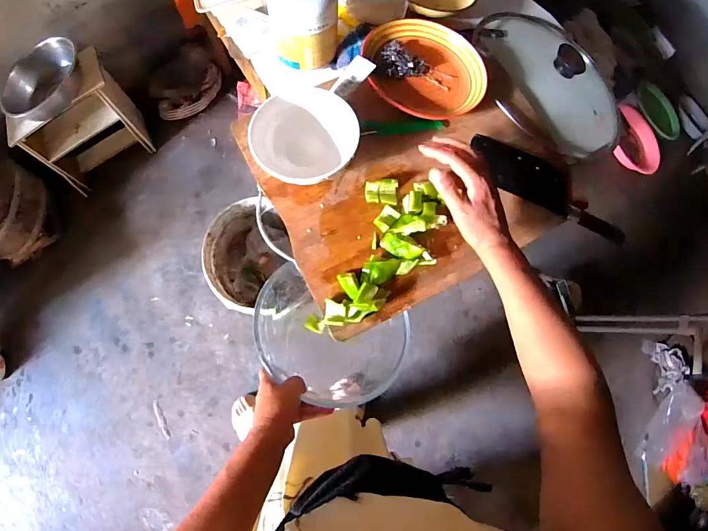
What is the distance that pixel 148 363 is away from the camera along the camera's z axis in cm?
129.0

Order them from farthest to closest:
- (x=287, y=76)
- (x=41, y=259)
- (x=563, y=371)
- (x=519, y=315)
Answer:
(x=41, y=259) → (x=287, y=76) → (x=519, y=315) → (x=563, y=371)

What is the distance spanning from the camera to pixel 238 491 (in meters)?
0.370

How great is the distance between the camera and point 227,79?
1.463 meters

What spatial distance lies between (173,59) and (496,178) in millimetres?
1302

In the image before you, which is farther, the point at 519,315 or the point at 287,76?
the point at 287,76

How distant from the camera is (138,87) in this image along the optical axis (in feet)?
4.358

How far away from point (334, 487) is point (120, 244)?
4.212ft

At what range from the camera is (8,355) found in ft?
4.020

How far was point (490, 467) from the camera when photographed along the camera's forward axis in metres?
1.320

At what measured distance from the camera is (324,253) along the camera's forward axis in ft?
1.784

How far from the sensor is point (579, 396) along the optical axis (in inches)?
13.79

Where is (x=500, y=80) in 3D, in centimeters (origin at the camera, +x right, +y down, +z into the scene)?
(26.3, -31.5, 62.2)

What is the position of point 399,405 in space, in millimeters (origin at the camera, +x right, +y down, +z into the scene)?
(168, 483, 1364)

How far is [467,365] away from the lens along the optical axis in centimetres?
138.4

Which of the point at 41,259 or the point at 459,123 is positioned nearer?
the point at 459,123

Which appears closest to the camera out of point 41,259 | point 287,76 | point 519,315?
point 519,315

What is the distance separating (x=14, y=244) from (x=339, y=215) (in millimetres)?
1306

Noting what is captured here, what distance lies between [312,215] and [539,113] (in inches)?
17.02

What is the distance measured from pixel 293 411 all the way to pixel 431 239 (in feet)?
0.958

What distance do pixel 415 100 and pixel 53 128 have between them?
1.191m

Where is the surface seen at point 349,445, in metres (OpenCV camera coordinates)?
(-0.001, 0.353, 0.752)

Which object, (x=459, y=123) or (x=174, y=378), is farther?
(x=174, y=378)
